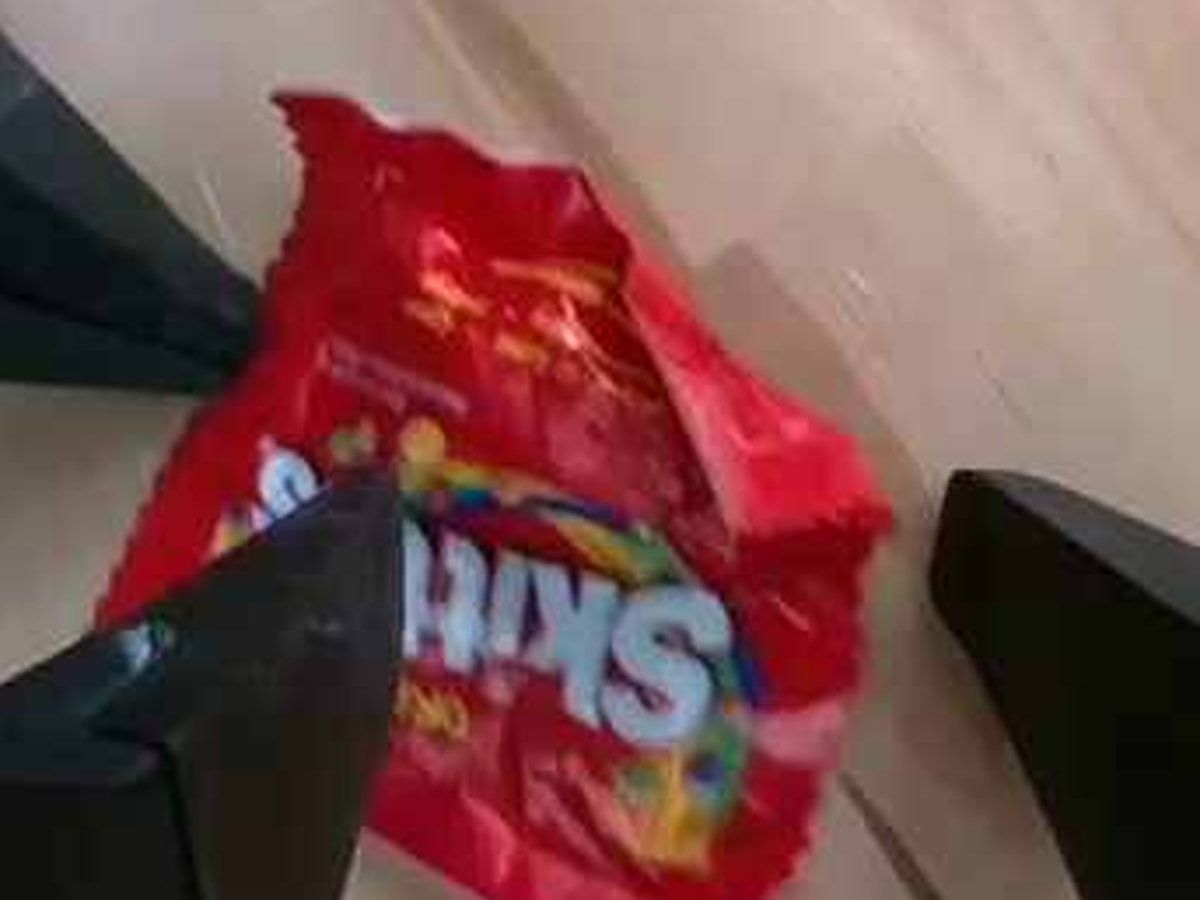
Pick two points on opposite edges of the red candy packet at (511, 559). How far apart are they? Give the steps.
Real size ≈ 5.7 cm
Opposite edges: (408, 848), (628, 235)
Size in pixels = √((628 − 408)² + (848 − 235)²) = 651 px
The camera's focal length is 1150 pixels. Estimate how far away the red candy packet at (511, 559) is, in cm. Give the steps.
Depth = focal length × real size / size in pixels = 1150 × 5.7 / 651 = 10.1 cm
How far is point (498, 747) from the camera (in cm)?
9.7
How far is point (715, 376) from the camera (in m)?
0.100
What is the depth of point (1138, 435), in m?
0.099
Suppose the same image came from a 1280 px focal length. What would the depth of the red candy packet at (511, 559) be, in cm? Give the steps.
Depth = focal length × real size / size in pixels = 1280 × 5.7 / 651 = 11.2 cm
